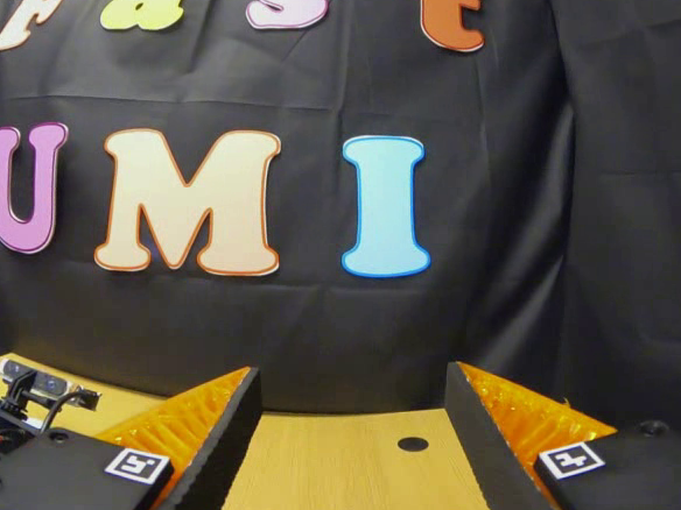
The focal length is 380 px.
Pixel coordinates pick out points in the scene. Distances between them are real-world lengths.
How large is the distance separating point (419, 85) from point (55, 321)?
3.403 feet

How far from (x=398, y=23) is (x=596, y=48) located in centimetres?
56.4

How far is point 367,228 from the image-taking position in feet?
2.43

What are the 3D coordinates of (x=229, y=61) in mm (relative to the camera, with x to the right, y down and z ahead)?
(-253, -474, 686)

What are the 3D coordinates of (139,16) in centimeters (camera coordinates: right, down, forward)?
(-51.2, -63.6, 63.0)

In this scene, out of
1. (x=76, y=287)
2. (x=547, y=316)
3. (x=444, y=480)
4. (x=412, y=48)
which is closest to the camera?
(x=444, y=480)

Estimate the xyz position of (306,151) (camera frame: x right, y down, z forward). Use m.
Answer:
(-0.071, -0.235, 0.722)

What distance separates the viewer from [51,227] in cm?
60.9

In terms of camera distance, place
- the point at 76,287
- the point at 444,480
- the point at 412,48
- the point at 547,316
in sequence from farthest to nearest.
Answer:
1. the point at 547,316
2. the point at 412,48
3. the point at 76,287
4. the point at 444,480

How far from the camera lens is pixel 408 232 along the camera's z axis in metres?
0.75

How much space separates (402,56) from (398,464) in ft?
3.21

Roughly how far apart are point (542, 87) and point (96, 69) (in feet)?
3.71

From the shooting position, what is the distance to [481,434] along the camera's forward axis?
109 millimetres

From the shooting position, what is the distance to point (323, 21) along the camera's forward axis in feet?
2.32

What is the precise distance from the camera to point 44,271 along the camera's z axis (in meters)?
0.62

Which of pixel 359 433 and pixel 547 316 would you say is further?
pixel 547 316

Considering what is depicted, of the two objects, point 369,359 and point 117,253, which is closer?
point 117,253

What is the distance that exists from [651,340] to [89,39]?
1.55m

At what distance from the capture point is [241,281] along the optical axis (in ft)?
2.33

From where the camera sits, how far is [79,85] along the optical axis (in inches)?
23.95

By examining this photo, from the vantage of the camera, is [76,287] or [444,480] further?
[76,287]

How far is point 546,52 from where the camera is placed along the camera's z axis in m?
0.78

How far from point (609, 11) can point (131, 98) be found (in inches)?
49.25
